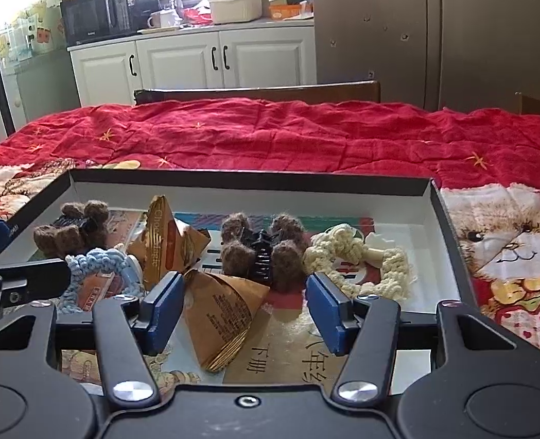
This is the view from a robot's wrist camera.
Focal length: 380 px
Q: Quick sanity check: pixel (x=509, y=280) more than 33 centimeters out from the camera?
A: No.
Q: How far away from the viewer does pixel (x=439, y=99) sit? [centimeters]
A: 122.2 centimeters.
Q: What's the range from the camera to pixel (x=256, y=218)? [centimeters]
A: 29.6 centimeters.
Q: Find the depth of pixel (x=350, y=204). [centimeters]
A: 28.6 centimeters.
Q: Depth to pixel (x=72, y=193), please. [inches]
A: 12.8 inches.
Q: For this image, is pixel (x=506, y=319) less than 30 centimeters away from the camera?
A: Yes.
